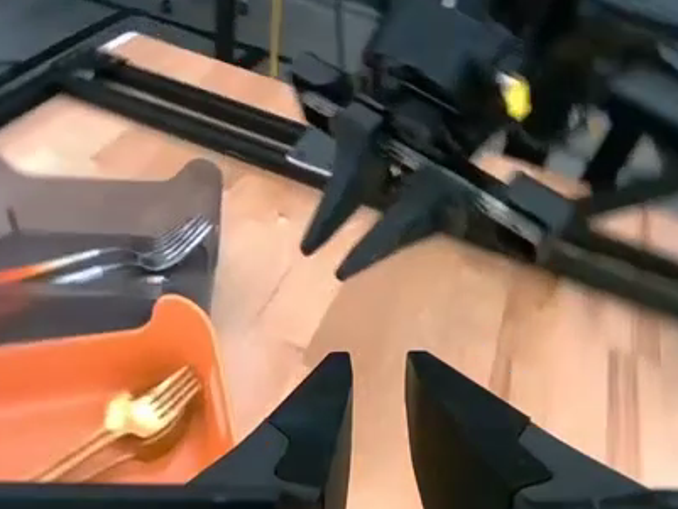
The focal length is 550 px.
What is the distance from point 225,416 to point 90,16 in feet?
9.116

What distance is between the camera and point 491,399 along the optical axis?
0.081 meters

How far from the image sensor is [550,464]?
0.204 ft

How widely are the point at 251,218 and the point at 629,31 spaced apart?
341mm

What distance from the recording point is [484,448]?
0.216 feet

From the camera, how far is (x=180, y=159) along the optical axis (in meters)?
0.561

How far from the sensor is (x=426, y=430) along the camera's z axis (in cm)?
8.7

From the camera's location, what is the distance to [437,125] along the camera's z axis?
299 mm

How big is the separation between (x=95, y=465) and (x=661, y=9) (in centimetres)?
38.3

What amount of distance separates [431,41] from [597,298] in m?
0.353

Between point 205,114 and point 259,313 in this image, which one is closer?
point 259,313

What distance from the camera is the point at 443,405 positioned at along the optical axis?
0.080 meters

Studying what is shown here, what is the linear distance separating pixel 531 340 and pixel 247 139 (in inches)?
13.62

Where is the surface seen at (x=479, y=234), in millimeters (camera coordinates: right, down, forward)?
(136, -19, 537)

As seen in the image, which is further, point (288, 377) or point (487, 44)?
point (288, 377)

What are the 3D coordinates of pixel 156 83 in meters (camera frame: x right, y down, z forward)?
(-0.208, -0.194, 0.623)

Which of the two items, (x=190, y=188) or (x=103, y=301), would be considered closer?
(x=103, y=301)

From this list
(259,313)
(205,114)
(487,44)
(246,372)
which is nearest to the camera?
(487,44)

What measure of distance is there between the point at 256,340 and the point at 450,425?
353 mm

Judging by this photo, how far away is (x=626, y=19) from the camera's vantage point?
25.9cm

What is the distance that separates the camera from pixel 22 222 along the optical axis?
445mm

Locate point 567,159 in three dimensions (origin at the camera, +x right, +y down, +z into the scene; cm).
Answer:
(31.6, -13.1, 77.3)

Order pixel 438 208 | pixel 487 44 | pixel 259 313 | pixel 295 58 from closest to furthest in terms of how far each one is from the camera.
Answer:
1. pixel 487 44
2. pixel 438 208
3. pixel 295 58
4. pixel 259 313
